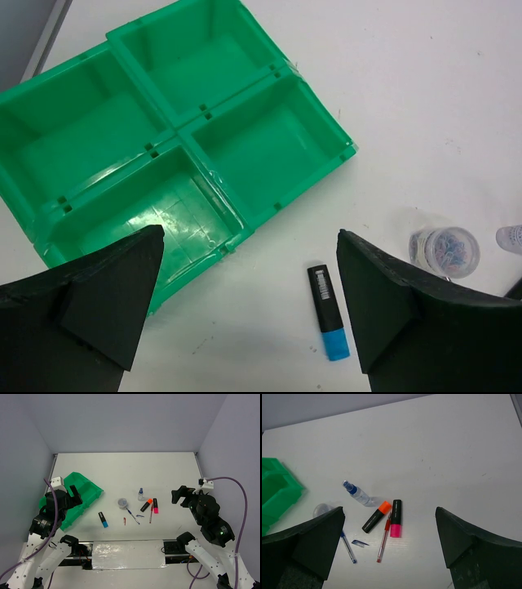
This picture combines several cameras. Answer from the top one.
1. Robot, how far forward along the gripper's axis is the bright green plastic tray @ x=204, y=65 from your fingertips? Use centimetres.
Approximately 30.2 cm
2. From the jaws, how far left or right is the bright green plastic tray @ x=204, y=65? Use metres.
Left 0.068 m
